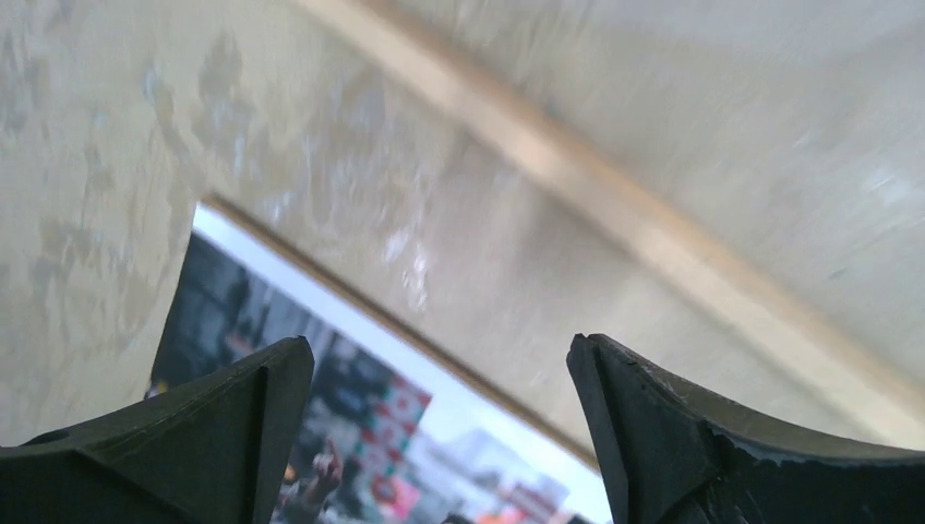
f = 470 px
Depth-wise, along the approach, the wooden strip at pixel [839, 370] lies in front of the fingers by 1.1cm.
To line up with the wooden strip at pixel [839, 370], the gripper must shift right.
